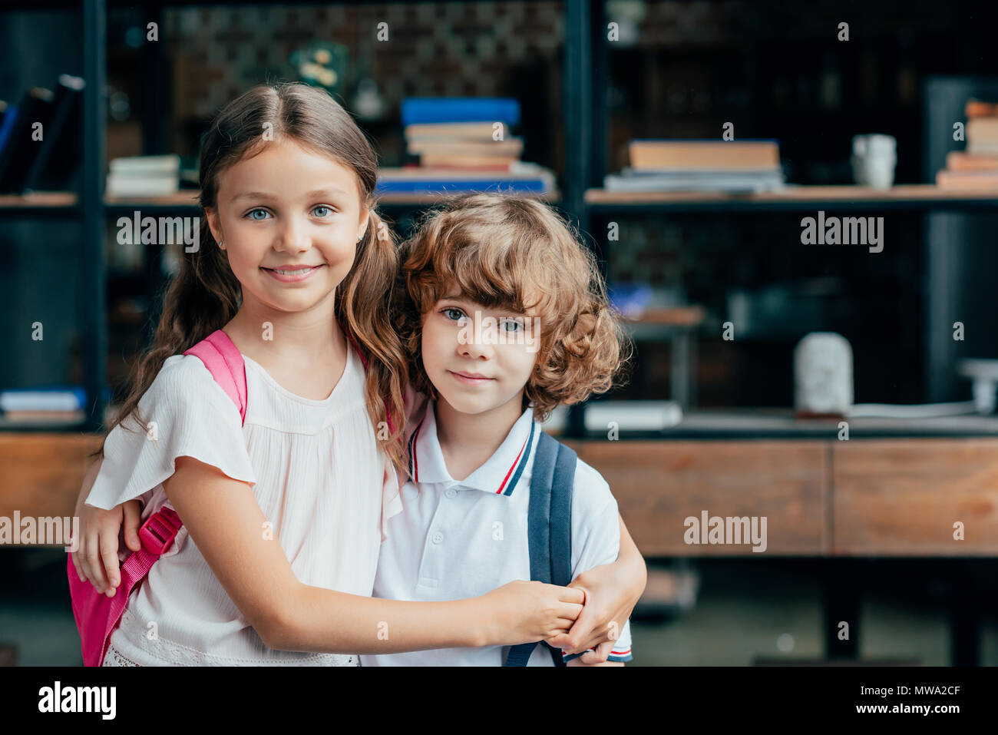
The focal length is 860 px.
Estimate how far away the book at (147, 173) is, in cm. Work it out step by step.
Endpoints: (107, 177), (179, 175)
Actual size: about 16.2 cm
Apparent size = sqrt((179 - 107)^2 + (177 - 175)^2) = 72 px
Distance = focal length * actual size / apparent size = 860 * 16.2 / 72 = 193.5 cm
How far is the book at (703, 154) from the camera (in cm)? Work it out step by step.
Endpoints: (628, 156), (779, 156)
Actual size: about 32.8 cm
Apparent size = 779 - 628 = 151 px
Distance = focal length * actual size / apparent size = 860 * 32.8 / 151 = 186.8 cm
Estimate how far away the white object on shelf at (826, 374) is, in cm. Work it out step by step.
Endpoints: (823, 332), (823, 415)
Actual size: about 19.0 cm
Apparent size = 415 - 332 = 83 px
Distance = focal length * actual size / apparent size = 860 * 19.0 / 83 = 196.9 cm
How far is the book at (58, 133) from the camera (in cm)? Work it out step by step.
Endpoints: (82, 77), (47, 190)
Actual size: about 27.0 cm
Apparent size = sqrt((82 - 47)^2 + (190 - 77)^2) = 118 px
Distance = focal length * actual size / apparent size = 860 * 27.0 / 118 = 196.8 cm
